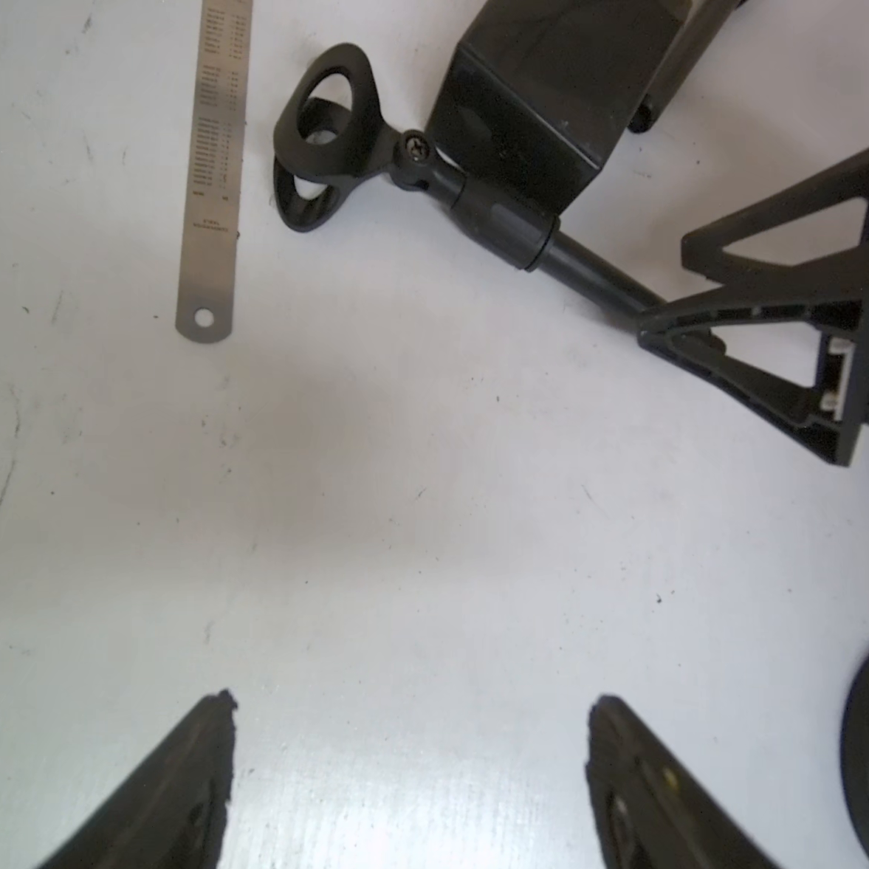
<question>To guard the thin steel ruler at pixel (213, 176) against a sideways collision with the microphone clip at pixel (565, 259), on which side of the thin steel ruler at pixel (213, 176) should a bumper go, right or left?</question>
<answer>right</answer>
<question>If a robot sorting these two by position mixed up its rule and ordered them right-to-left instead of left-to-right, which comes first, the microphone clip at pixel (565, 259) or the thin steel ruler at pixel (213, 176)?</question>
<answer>the microphone clip</answer>
